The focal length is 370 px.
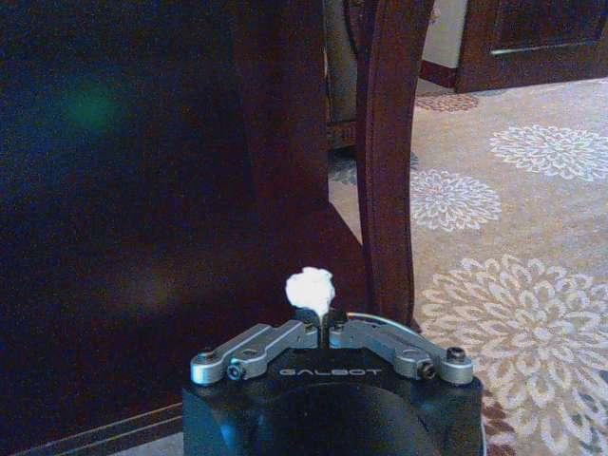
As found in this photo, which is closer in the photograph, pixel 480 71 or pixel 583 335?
pixel 583 335

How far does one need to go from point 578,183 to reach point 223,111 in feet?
3.360

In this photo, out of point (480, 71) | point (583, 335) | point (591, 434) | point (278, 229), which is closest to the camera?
point (591, 434)

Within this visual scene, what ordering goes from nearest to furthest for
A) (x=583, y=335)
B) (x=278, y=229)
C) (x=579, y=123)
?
(x=583, y=335)
(x=278, y=229)
(x=579, y=123)

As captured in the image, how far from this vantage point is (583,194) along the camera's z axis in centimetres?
103.0

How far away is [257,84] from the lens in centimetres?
71.3

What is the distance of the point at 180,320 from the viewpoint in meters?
0.668

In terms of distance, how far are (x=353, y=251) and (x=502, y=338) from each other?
32.1 centimetres

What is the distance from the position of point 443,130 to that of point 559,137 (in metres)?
0.396

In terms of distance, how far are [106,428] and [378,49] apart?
2.044 ft

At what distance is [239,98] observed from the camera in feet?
2.332

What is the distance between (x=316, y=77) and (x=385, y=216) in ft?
1.258

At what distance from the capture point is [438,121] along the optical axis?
151.0cm

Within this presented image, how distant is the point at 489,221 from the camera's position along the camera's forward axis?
0.956 metres

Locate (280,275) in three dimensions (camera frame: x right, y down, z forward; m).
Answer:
(-0.040, 0.093, 0.750)

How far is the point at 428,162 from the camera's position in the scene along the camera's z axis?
1228 millimetres

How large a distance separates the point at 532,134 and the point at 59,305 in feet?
5.065

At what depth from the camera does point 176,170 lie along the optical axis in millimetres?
717

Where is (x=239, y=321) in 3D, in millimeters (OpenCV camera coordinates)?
(-109, 165, 667)

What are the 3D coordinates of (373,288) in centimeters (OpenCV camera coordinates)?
(11.1, 8.8, 56.2)

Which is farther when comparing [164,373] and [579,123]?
[579,123]

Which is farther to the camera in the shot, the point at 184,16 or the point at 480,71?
the point at 480,71

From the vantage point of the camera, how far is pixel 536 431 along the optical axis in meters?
0.547
